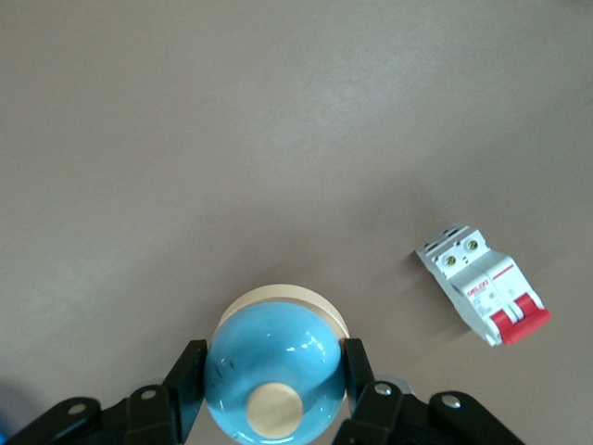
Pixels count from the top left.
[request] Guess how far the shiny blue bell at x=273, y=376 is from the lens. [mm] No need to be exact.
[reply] 122 mm
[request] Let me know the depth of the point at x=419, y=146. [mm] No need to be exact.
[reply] 270 mm
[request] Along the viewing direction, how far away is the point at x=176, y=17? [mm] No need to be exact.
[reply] 256 mm
